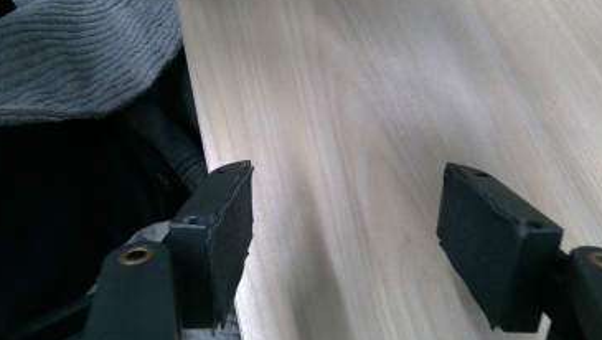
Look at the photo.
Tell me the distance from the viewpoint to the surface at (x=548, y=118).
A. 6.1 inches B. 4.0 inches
A. 6.1 inches
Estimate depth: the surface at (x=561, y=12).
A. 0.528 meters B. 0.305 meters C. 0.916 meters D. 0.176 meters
D. 0.176 meters
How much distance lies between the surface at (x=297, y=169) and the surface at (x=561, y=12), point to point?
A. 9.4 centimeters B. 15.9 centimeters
B. 15.9 centimeters
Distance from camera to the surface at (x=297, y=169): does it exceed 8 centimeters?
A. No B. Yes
B. Yes
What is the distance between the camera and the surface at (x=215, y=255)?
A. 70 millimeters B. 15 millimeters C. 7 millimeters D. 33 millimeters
A. 70 millimeters
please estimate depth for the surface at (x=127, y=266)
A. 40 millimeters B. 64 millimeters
B. 64 millimeters
